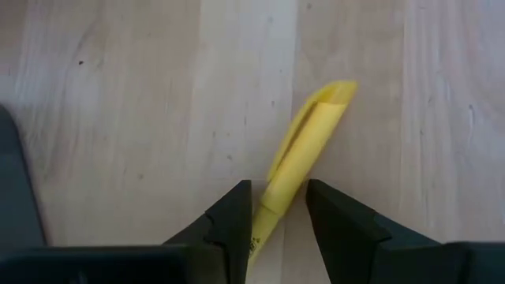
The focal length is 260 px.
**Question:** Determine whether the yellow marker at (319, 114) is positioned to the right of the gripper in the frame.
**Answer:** yes

